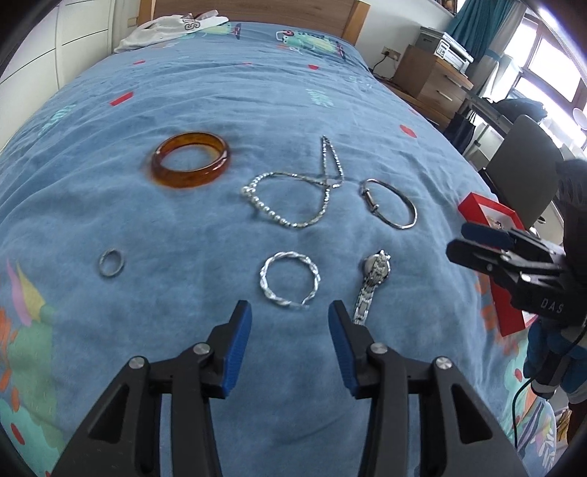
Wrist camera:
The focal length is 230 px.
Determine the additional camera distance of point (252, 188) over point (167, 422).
Around 9.3 cm deeper.
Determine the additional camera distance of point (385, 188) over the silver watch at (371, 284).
Around 6.8 cm deeper.
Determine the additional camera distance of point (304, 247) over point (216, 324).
Around 3.9 cm deeper.
